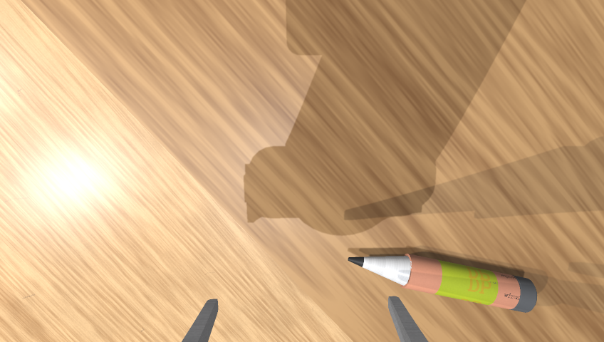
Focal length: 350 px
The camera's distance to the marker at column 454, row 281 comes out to 19 centimeters.
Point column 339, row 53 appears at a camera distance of 19 centimeters.
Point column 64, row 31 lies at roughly 18 centimeters from the camera.
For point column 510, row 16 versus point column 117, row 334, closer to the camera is point column 510, row 16.
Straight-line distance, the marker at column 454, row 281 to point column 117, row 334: 20 centimeters.
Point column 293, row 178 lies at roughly 20 centimeters from the camera.
